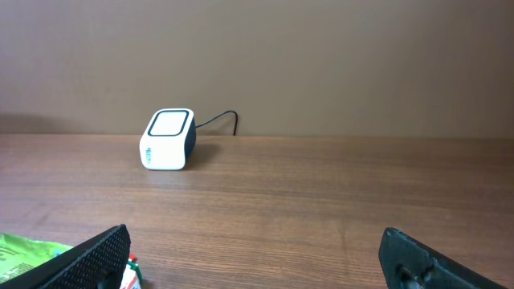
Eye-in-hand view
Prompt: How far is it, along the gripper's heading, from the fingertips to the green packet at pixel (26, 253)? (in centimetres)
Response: 14.6 centimetres in the pointing direction.

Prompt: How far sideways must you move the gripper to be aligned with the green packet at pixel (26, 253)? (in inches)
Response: My estimate is 10.5 inches to the left.

